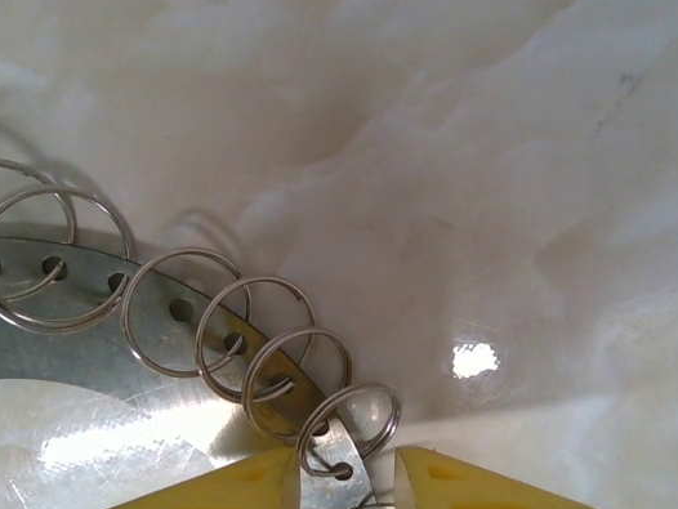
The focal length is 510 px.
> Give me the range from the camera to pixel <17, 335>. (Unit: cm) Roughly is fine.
9
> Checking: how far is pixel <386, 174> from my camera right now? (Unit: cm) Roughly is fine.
9
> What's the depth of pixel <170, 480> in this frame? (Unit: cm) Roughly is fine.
10
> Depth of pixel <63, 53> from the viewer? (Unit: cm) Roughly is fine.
8
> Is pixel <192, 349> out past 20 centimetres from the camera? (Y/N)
N
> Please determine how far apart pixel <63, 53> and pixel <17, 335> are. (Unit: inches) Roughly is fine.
2
